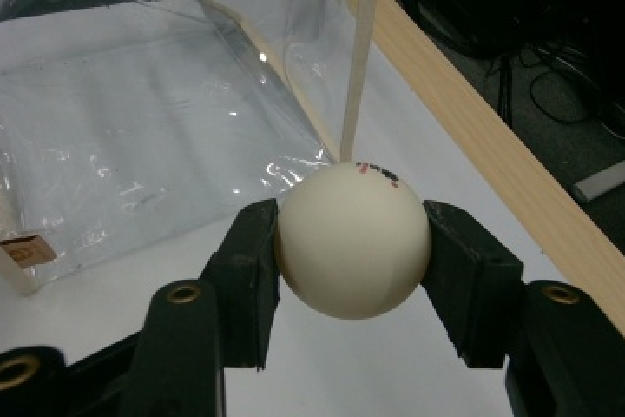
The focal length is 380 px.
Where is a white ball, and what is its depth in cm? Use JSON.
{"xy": [353, 238], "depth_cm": 8.2}
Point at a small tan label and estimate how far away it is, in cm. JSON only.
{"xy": [28, 249], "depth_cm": 20.9}
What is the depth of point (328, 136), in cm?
34.1
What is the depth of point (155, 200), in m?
0.286
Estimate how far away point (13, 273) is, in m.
0.214
